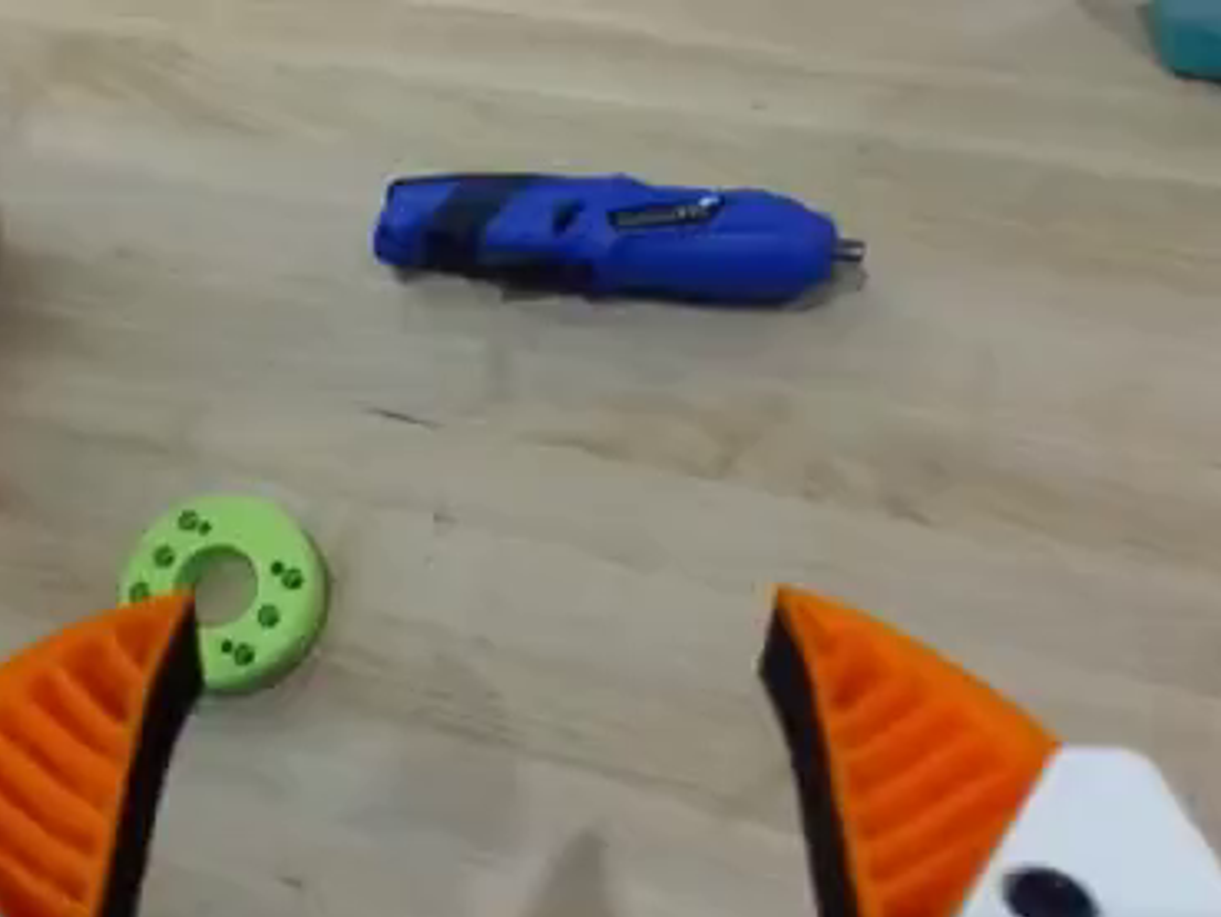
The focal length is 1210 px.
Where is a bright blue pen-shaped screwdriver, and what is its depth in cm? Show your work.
Location: (607, 236)
Opposite edges: (380, 217), (861, 257)
Size in pixels = √((861 - 380)² + (257 - 217)²) = 483 px
True size ≈ 21.6 cm
Depth = focal length · true size / size in pixels = 1210 · 21.6 / 483 = 54.1 cm
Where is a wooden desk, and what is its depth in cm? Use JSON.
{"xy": [1096, 465], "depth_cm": 50.4}
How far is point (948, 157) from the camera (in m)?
0.560
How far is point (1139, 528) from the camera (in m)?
0.493
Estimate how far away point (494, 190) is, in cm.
55.0
